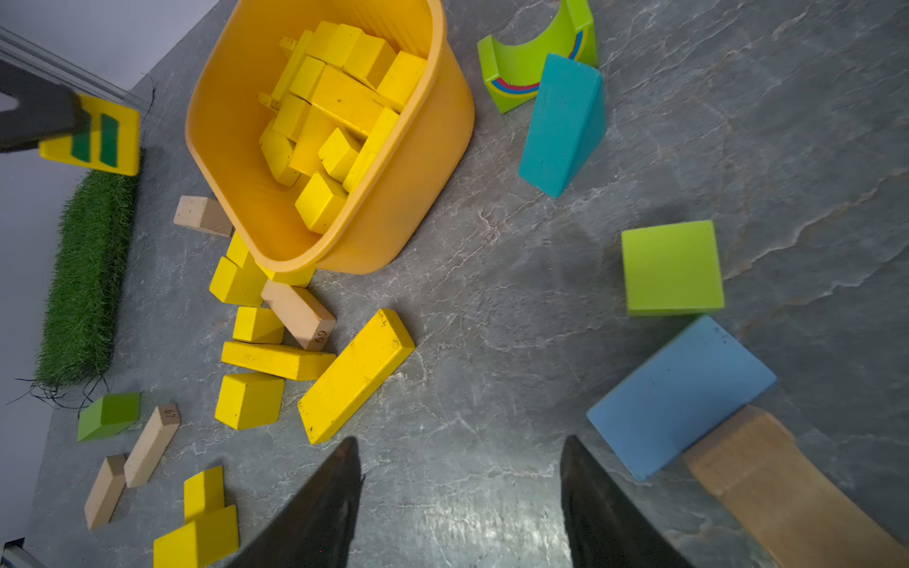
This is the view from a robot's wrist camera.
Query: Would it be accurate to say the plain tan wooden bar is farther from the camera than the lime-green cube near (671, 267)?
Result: yes
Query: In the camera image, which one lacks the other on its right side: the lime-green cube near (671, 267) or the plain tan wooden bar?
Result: the lime-green cube
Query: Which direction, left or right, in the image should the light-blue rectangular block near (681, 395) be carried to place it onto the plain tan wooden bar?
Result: left
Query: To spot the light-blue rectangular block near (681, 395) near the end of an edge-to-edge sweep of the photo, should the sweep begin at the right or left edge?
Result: left
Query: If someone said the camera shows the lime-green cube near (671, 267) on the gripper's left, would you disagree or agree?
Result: disagree
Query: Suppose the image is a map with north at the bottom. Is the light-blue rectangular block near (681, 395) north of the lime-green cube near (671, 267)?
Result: yes
